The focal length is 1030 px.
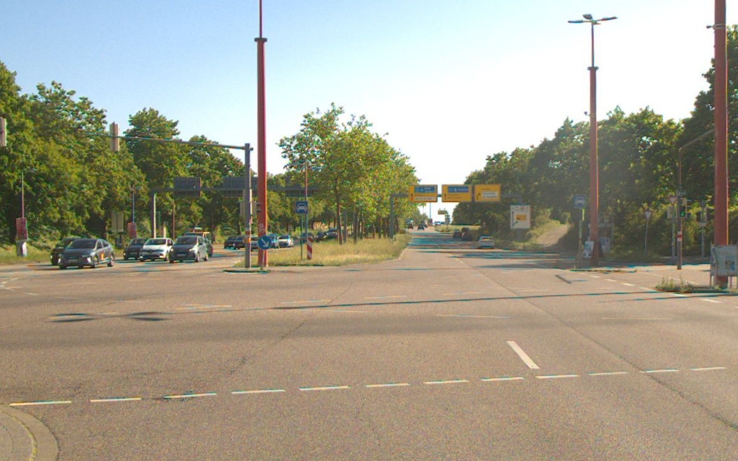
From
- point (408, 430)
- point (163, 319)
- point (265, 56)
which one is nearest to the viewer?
point (408, 430)

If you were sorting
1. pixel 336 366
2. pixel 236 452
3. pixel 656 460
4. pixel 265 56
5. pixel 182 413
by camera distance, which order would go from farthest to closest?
pixel 265 56 > pixel 336 366 > pixel 182 413 > pixel 236 452 > pixel 656 460

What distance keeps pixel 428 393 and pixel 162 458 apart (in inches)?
143

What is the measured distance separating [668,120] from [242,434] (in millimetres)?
68522

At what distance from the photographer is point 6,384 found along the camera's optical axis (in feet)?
36.6

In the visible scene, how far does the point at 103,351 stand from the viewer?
13918 mm

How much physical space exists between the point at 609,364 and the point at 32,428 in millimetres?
7029

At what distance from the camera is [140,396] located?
1036 cm

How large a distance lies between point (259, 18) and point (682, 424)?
137 ft

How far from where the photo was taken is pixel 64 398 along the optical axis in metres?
10.2

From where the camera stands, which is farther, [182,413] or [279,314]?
[279,314]

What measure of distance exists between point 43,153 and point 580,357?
69905mm

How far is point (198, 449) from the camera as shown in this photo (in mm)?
7685

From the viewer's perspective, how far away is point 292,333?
16.3 meters

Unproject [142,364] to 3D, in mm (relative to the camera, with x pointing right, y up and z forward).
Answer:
(-2738, -1551, 12629)

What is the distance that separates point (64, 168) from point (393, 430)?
2873 inches

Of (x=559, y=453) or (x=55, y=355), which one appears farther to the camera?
(x=55, y=355)

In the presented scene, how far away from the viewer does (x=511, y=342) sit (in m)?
15.1

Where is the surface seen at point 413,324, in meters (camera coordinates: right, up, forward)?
(0.76, -1.56, 17.81)

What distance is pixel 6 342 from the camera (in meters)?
15.2

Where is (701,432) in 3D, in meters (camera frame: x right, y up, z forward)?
(2.69, -1.56, 8.21)

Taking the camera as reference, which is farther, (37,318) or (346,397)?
(37,318)

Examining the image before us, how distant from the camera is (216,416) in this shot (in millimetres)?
9124
